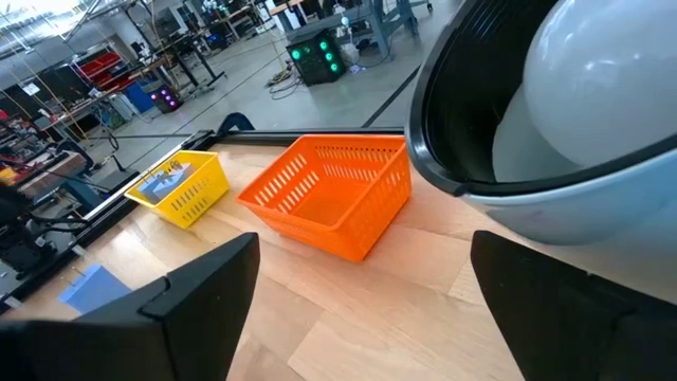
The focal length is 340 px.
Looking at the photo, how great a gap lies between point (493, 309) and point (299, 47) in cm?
360.4

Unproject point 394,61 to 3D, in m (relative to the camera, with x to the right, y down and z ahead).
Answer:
(0.533, -1.185, 3.205)

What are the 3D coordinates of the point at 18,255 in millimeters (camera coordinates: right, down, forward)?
(-506, 107, 539)

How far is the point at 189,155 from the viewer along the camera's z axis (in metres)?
0.537

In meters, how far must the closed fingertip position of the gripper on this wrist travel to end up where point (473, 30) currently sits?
0.087

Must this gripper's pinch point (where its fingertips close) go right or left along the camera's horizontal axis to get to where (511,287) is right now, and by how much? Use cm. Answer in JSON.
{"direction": "right", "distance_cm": 3.3}

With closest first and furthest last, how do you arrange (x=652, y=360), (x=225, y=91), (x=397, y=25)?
(x=652, y=360) < (x=397, y=25) < (x=225, y=91)

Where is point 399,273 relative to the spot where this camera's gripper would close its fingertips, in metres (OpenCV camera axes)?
(0.036, 0.046, 0.149)

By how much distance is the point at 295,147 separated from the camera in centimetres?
38.4

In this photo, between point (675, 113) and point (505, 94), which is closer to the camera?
point (675, 113)

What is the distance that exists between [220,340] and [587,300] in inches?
3.04

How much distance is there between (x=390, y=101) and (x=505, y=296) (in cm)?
261.1

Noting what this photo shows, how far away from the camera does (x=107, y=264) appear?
0.502 m

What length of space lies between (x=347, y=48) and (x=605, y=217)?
365.7 centimetres

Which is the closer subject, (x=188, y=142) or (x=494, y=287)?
(x=494, y=287)

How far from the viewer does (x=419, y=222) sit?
0.947ft

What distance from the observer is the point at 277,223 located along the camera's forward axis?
0.326 meters

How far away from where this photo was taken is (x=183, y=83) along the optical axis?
4571 mm

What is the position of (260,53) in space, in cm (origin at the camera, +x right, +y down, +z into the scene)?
(-103.9, -183.3, 464.3)

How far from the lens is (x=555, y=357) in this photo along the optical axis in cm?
7.2

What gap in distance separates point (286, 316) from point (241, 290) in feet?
0.651

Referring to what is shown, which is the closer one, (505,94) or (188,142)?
(505,94)

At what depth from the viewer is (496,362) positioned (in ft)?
0.602

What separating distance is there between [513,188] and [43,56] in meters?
4.812

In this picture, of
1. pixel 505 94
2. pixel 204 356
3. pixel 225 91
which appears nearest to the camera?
pixel 204 356

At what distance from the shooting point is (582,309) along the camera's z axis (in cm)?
6.4

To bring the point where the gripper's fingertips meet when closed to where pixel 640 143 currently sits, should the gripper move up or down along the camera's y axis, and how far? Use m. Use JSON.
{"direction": "up", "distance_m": 0.030}
